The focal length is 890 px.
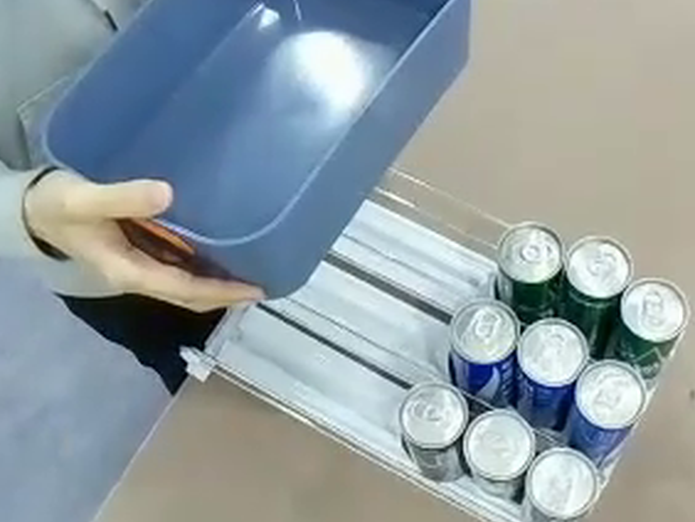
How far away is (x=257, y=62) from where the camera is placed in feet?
2.24

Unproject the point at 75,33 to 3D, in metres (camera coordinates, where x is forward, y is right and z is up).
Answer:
(0.637, -0.206, 0.174)

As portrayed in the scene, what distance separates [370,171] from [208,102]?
158 mm

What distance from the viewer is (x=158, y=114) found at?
0.67 meters

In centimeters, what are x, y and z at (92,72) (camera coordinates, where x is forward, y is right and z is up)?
(59.1, -17.7, 13.2)

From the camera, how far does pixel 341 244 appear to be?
0.84m

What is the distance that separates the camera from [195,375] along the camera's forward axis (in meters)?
0.81

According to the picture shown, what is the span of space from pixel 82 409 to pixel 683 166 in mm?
1378

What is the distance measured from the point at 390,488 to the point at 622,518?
20.0 centimetres

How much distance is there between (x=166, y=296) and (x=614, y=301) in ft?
1.08

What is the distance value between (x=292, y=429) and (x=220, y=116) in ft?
0.94

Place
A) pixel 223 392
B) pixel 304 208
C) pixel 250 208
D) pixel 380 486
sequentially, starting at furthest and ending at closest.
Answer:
pixel 223 392 > pixel 380 486 > pixel 250 208 > pixel 304 208

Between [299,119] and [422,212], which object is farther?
[422,212]

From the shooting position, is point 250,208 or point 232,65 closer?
point 250,208

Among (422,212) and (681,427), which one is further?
(422,212)

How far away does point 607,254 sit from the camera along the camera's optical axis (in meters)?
0.65

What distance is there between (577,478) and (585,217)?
0.31 meters

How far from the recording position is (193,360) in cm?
80.6

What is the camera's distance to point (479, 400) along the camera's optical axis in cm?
70.6

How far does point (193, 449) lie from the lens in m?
0.78

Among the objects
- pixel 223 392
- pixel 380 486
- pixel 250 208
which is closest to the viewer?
pixel 250 208

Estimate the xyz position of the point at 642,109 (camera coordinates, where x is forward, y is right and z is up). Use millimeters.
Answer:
(875, 300, 162)

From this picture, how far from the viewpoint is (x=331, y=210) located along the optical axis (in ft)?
1.86
